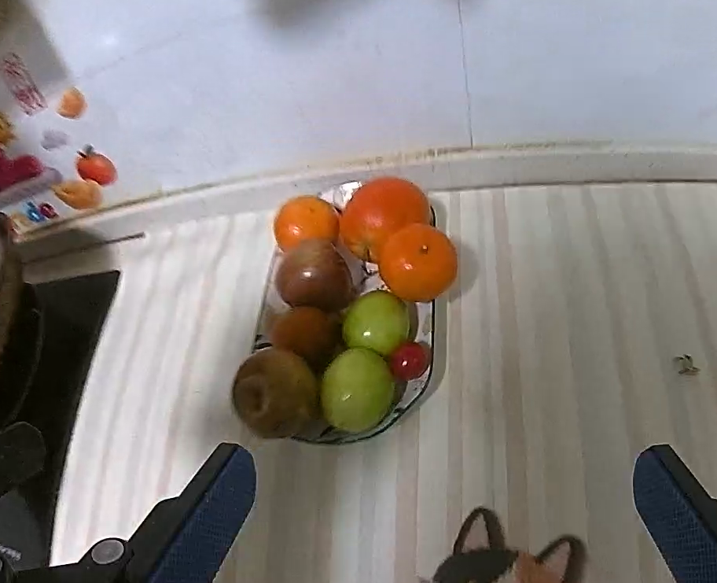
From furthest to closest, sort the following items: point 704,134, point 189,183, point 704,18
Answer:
point 189,183
point 704,134
point 704,18

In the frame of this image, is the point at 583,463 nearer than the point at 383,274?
Yes

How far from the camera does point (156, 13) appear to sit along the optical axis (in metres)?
0.363

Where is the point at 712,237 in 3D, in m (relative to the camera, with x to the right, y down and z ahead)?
(0.350, -0.060, 0.390)

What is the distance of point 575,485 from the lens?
30.8 cm

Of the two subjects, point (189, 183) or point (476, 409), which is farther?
point (189, 183)

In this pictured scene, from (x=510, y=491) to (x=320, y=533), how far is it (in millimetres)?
148

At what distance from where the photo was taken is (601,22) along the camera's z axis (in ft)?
1.084

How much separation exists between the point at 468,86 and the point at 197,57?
0.257 metres

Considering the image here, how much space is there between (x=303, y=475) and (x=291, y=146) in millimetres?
324

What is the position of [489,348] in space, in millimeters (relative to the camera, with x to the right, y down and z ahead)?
(108, 48, 390)

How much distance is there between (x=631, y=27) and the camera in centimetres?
32.6

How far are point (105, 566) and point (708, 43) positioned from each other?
0.515 metres

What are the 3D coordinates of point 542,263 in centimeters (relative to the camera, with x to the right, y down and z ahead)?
(16.9, -2.7, 42.5)

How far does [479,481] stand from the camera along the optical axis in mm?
331

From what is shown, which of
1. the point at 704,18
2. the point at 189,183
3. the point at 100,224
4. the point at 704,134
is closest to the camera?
the point at 704,18

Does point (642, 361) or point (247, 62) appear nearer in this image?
point (642, 361)

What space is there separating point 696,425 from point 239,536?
378 millimetres

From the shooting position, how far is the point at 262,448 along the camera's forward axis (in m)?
0.392

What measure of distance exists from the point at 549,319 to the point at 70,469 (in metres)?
0.506

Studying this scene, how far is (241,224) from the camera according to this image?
21.88 inches

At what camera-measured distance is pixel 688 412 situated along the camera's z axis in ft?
1.015

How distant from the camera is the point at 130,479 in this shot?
0.405 metres
